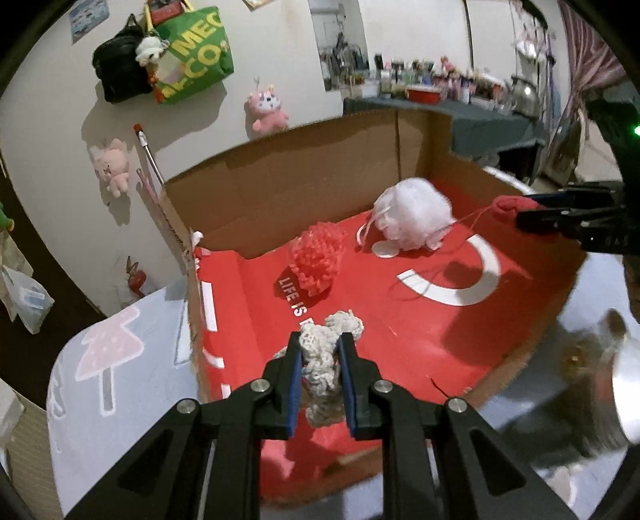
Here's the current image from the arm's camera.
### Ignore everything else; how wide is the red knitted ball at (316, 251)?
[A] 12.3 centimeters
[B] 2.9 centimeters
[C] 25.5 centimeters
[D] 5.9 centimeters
D

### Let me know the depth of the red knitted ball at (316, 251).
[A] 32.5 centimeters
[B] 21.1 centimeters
B

